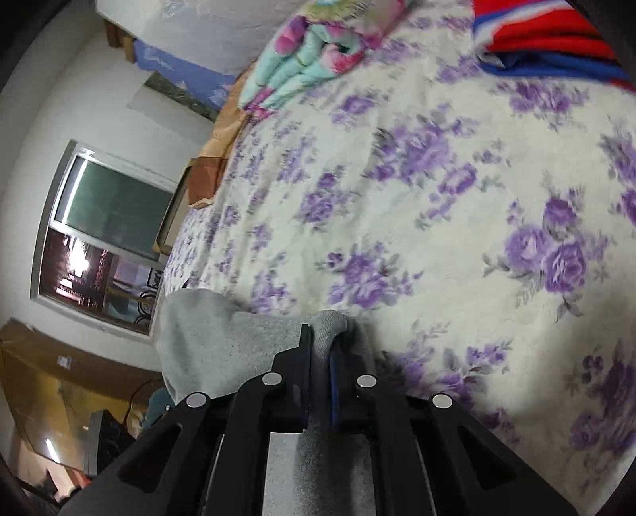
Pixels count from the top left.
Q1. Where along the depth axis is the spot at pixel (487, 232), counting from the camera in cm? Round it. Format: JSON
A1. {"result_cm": 10}

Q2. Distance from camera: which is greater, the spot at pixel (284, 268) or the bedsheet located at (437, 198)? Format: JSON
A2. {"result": "spot at pixel (284, 268)"}

